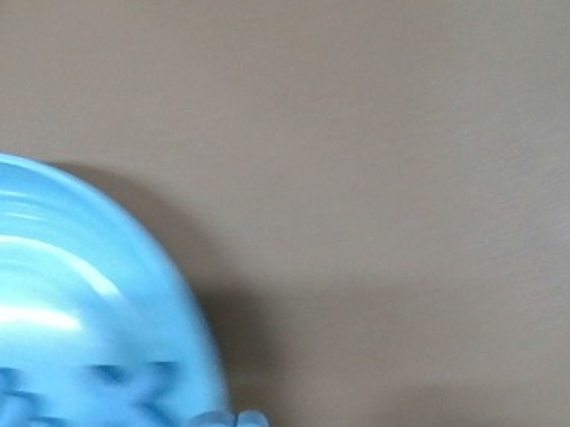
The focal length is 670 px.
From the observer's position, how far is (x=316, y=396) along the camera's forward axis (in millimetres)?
218

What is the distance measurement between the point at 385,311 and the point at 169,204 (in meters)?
0.083

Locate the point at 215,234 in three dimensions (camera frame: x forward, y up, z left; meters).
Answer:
(0.230, -0.007, 0.024)

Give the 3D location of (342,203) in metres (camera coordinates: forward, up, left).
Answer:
(0.222, 0.003, -0.019)

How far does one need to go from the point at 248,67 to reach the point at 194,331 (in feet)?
0.305

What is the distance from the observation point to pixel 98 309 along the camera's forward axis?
0.232 m

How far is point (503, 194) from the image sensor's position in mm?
212

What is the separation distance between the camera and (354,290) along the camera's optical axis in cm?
21.9

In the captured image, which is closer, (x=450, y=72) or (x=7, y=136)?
(x=450, y=72)

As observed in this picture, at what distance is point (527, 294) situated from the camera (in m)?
0.208

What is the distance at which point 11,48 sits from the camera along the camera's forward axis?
0.830 ft

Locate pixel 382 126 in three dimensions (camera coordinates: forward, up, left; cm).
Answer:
(22.2, 2.9, -3.2)

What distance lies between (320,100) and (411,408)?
10.6cm

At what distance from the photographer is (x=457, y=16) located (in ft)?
0.725

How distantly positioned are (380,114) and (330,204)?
0.112ft

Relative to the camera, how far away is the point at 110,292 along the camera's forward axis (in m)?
0.231

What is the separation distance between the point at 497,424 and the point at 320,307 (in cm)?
6.6

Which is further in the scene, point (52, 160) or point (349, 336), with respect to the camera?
point (52, 160)

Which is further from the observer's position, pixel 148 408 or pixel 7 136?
pixel 7 136

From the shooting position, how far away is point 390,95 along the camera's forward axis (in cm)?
22.3

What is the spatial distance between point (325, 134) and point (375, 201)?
0.028m
